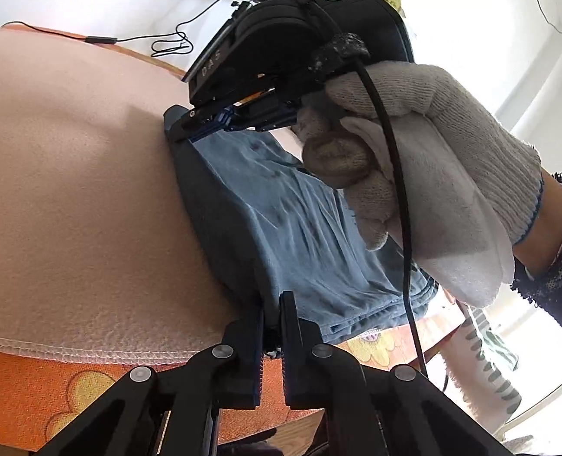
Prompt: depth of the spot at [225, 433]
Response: 96 mm

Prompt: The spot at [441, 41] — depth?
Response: 644 mm

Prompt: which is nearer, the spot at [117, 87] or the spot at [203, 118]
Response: the spot at [203, 118]

